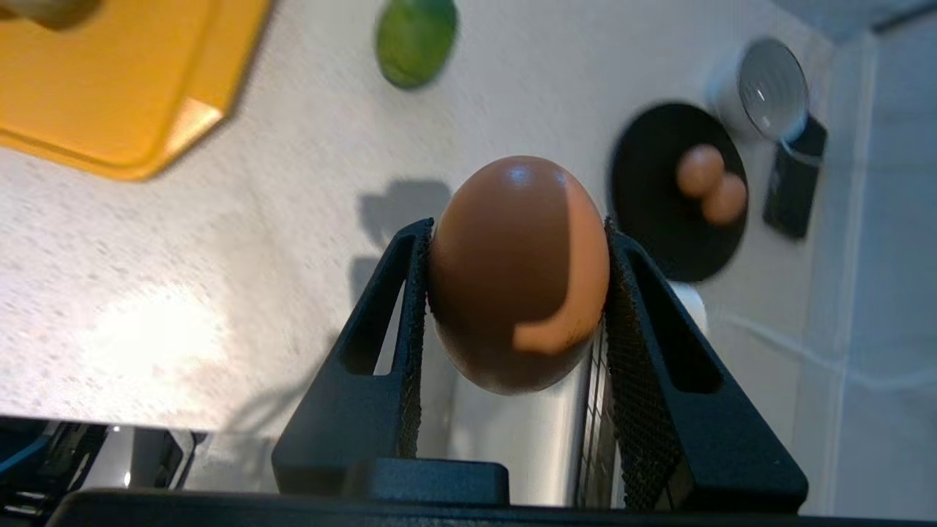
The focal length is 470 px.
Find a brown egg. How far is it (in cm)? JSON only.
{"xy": [518, 247], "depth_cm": 9.4}
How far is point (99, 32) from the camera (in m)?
0.33
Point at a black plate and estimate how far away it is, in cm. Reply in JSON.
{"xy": [691, 246], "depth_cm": 51.9}
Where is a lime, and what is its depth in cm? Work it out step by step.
Pixel: (418, 23)
Opposite edges: (376, 44), (452, 44)
Size in pixels = 452 − 376 = 76 px
Actual size ≈ 6.0 cm
Distance = focal length × actual size / size in pixels = 470 × 6.0 / 76 = 37.1 cm
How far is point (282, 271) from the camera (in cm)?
36.6
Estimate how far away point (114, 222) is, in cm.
32.4
